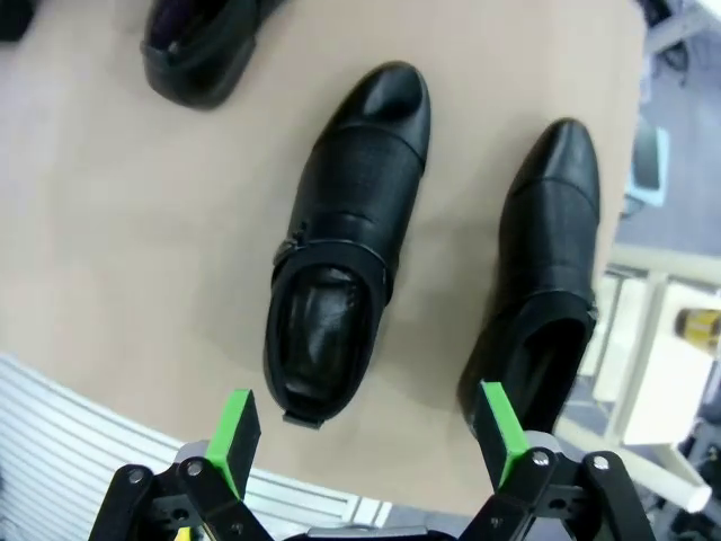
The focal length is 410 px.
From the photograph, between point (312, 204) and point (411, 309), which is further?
point (411, 309)

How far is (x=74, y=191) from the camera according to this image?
0.32 m

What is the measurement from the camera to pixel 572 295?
241 mm

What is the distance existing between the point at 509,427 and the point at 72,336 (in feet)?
1.30

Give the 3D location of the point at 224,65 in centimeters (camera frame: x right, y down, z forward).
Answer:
(-10.1, -15.7, 26.5)

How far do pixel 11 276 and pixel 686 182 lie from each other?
199.1 cm

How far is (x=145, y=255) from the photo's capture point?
12.78 inches

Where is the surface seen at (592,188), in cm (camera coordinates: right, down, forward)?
(18.9, -7.3, 29.3)

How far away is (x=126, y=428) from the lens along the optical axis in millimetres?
483

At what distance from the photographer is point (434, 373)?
34.3 cm

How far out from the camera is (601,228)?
1.094 feet

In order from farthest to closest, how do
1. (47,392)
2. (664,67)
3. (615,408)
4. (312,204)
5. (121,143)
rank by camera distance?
(664,67) → (615,408) → (47,392) → (121,143) → (312,204)

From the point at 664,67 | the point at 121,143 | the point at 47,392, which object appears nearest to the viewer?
the point at 121,143

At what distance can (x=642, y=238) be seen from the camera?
1285 millimetres

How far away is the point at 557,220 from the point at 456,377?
157 mm

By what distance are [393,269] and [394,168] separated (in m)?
0.07

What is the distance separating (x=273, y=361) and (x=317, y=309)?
0.04 metres

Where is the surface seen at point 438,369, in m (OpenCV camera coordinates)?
(0.067, 0.078, 0.343)

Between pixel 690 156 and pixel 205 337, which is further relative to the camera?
pixel 690 156

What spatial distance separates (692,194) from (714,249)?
0.933 ft

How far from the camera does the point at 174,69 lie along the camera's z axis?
231 mm

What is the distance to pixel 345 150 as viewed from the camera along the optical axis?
0.903 ft

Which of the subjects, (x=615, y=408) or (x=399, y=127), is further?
(x=615, y=408)
